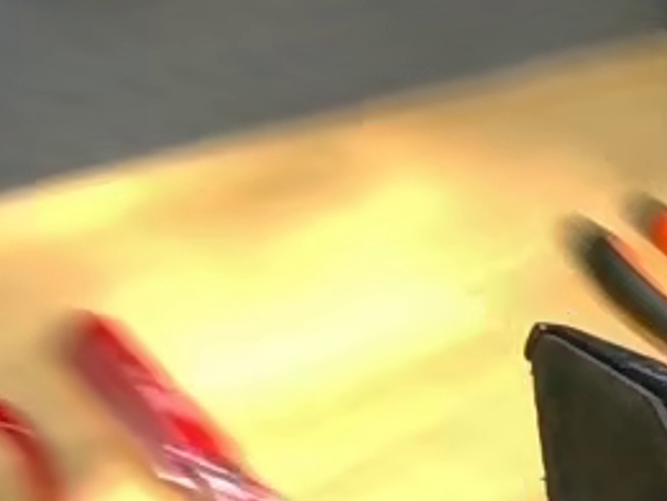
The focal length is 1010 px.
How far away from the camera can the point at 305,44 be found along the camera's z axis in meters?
0.38

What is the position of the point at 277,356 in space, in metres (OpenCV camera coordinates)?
(-0.021, 0.037, 0.350)

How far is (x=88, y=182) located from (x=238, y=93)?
65 millimetres

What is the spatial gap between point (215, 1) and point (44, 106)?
67 millimetres

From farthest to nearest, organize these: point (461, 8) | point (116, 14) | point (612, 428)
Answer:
point (461, 8)
point (116, 14)
point (612, 428)

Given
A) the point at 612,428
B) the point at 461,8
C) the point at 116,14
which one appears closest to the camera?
the point at 612,428

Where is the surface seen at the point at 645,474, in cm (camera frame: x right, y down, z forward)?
(2.8, 2.0, 9.5)

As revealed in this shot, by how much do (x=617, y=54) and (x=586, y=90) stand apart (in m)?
0.04

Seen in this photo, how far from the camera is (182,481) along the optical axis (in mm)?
303

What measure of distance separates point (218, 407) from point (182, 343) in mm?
29

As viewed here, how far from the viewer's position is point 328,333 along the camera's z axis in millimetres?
363

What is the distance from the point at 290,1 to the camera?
357mm

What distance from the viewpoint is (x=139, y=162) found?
1.201 ft

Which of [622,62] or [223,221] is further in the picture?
[622,62]

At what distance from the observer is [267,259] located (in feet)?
1.25

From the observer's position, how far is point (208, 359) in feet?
1.12

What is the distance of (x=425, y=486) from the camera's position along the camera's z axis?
327 mm

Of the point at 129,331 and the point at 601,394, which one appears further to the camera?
the point at 129,331

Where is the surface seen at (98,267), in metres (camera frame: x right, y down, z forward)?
(-0.087, 0.006, 0.361)

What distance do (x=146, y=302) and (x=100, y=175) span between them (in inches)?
1.94

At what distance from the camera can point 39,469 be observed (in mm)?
298

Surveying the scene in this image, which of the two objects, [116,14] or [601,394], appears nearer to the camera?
[601,394]

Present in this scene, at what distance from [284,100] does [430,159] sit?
0.08 meters
